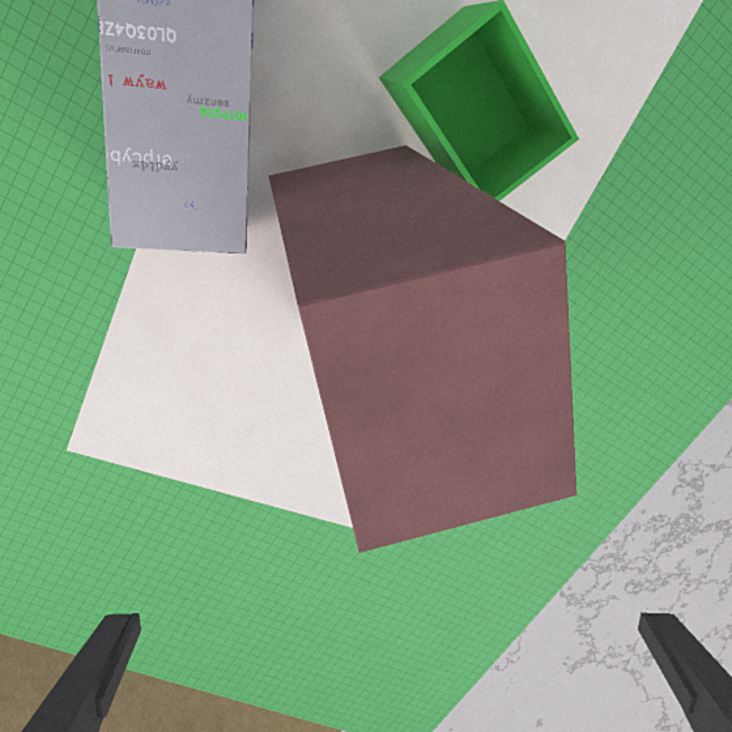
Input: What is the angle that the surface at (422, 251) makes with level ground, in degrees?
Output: Roughly 90 degrees.
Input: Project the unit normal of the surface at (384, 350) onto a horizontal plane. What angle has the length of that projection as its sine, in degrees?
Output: Roughly 0 degrees.
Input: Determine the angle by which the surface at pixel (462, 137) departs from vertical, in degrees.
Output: Roughly 90 degrees.
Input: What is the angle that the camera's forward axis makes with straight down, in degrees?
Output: Roughly 27 degrees.
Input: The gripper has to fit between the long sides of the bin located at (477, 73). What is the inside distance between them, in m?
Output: Roughly 0.05 meters.
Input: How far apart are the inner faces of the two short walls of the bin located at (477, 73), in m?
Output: Roughly 0.07 meters.
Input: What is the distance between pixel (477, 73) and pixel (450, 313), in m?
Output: Roughly 0.23 meters.
